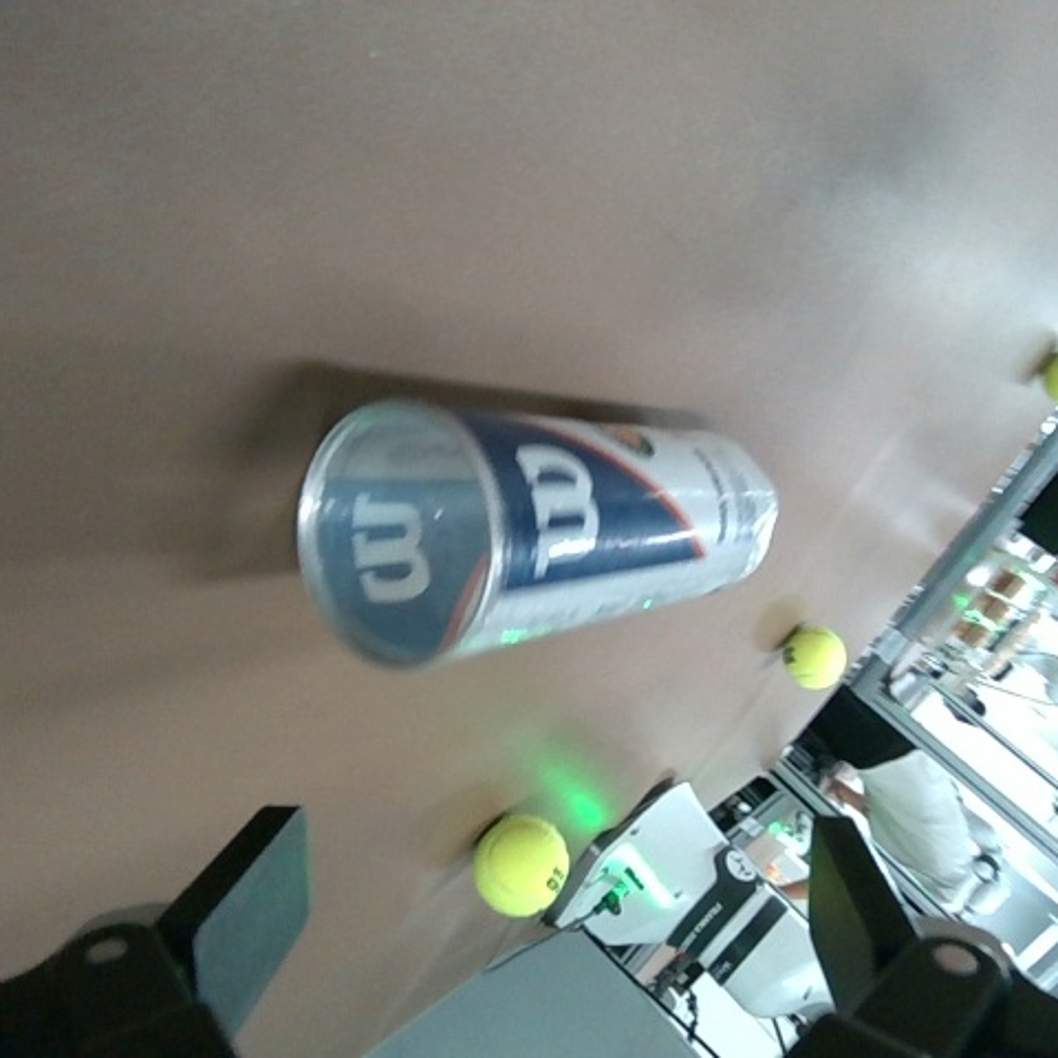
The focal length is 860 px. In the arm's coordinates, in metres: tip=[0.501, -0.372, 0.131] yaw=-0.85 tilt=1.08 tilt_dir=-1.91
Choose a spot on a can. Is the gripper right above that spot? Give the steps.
Can: pixel (457, 530)
Where the gripper would land: (203, 458)
Offset right in the image: about 0.041 m
Offset up in the image: about -0.023 m
Image right, in the arm's axes = (cos(yaw), sin(yaw)) = (cos(-0.85), sin(-0.85)) = (0.660, -0.751)
Image up, in the arm's axes = (-sin(yaw), cos(yaw)) = (0.751, 0.660)
Move = offset right * image right + offset up * image up = 0.041 * (0.660, -0.751) + (-0.023) * (0.751, 0.660) = (0.010, -0.046) m
Target = tip + move = (0.501, -0.372) + (0.010, -0.046) = (0.511, -0.418) m
Length of the move = sqrt(0.010^2 + (-0.046)^2) = 0.047 m
Lined up (within 0.02 m)? 0.047 >= 0.02, so no
